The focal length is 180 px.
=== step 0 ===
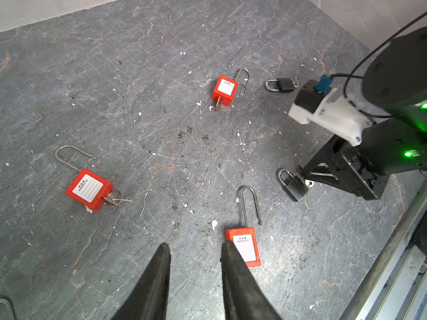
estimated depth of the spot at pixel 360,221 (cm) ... 33.3
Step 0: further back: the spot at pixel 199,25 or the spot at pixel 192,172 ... spot at pixel 199,25
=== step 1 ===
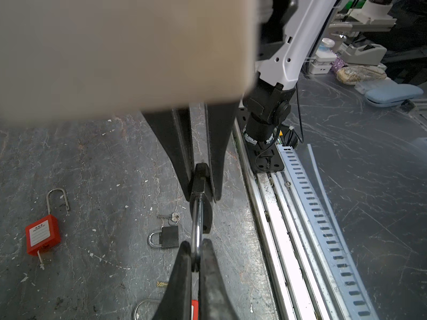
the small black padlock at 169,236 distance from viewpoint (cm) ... 29.9
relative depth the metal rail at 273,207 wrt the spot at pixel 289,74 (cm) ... 6.1
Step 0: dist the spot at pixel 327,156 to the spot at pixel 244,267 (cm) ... 23.0
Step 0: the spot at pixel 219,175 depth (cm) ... 30.3
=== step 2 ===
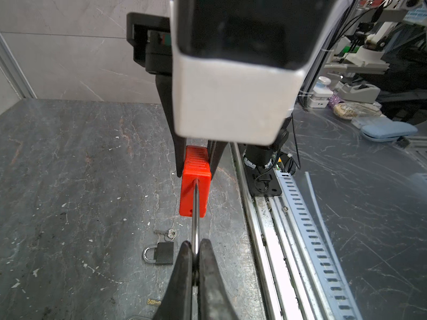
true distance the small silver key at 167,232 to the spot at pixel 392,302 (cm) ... 36.6
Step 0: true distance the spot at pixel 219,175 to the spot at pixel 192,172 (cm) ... 4.6
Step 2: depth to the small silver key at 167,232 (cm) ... 33.1
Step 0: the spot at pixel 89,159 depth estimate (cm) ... 26.3
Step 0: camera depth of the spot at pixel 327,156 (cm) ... 25.7
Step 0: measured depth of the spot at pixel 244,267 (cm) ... 7.9
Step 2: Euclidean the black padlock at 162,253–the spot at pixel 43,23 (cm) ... 70.7
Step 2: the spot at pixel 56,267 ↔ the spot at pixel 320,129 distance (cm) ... 73.2
